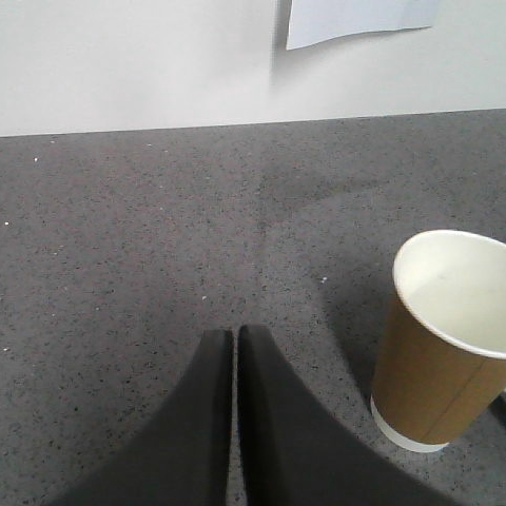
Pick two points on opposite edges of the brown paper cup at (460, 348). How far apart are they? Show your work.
Actual size: about 8.2 cm
Edges: (393, 276), (501, 392)
Size in pixels = sqrt((501 - 393)^2 + (392 - 276)^2) = 158 px
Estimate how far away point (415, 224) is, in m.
0.521
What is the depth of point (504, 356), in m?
0.253
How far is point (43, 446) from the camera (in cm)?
33.6
